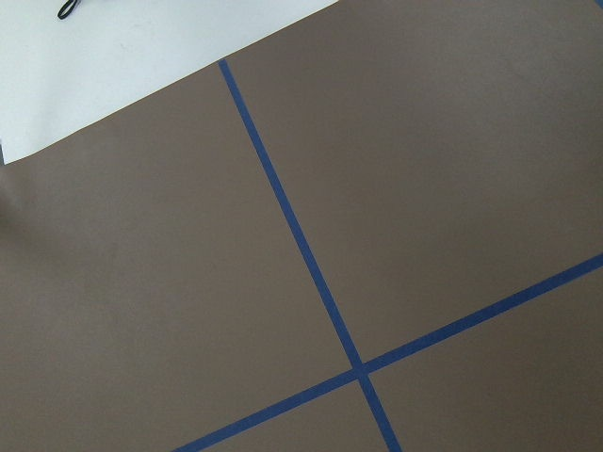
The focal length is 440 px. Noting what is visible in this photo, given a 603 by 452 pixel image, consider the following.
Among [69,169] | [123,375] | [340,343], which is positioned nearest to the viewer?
[340,343]

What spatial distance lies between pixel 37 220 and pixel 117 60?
326mm

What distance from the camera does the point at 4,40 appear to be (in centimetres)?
78.3

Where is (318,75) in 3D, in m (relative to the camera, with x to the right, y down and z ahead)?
(0.020, -0.176, 0.505)

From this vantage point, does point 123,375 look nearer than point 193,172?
Yes

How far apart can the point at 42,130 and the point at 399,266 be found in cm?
60.6

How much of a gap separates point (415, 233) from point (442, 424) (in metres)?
0.170

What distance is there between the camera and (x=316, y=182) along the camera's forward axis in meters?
0.463

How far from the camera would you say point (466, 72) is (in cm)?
47.0

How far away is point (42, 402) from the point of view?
44.5 cm

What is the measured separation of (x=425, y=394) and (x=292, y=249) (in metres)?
0.181

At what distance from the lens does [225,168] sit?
49.1 centimetres

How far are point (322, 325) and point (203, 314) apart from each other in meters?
0.121

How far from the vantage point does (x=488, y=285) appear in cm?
39.7

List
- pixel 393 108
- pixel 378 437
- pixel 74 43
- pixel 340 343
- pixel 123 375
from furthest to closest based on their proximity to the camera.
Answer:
1. pixel 74 43
2. pixel 393 108
3. pixel 123 375
4. pixel 340 343
5. pixel 378 437

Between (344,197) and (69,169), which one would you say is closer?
(344,197)

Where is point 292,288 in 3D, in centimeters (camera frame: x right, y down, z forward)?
(-0.9, 5.9, 43.2)

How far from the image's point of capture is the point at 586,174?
1.351ft

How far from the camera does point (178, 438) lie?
408 mm

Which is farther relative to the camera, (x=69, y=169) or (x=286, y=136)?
(x=69, y=169)

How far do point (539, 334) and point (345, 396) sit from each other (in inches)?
6.94

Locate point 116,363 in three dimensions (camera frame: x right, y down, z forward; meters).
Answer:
(-0.188, 0.136, 0.443)

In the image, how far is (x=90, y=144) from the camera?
1.768 ft
